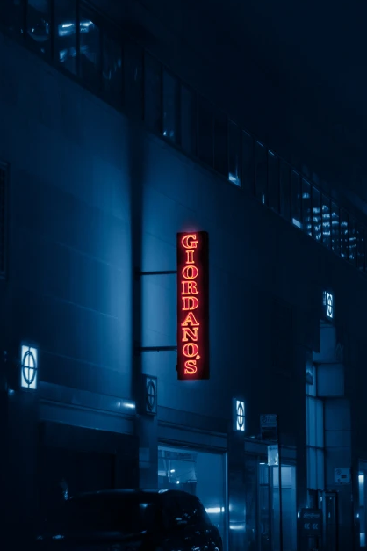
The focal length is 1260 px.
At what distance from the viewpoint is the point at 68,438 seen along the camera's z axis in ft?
84.1

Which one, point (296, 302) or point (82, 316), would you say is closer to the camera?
point (82, 316)

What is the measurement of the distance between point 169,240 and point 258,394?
715 cm

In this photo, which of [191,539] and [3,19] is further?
[3,19]

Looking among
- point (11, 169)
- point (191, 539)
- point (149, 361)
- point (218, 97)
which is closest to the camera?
point (191, 539)

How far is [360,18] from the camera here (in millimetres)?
34447

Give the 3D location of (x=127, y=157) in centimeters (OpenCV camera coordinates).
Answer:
(-130, -274, 2921)

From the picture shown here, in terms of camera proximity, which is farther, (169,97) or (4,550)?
(169,97)

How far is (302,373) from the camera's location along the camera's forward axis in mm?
40646

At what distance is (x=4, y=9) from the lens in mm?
24605

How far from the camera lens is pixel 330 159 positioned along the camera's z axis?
46.1 m

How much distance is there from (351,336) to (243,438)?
12.7m

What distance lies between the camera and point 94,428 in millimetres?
27013

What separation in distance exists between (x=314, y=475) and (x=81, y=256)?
2034cm

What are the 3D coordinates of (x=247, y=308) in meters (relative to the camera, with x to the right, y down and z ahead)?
(1.80, 0.95, 35.64)

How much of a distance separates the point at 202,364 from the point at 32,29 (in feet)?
27.7

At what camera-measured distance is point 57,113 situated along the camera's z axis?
25968 millimetres

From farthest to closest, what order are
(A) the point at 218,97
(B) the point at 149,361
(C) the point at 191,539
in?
(A) the point at 218,97
(B) the point at 149,361
(C) the point at 191,539

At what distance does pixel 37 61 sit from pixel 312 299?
1866cm

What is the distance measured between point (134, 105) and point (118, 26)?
1.90m

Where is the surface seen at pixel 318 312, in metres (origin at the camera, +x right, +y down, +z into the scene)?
(4.52, 1.24, 42.16)

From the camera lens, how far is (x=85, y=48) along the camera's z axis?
2798cm

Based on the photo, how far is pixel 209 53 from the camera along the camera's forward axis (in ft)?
114
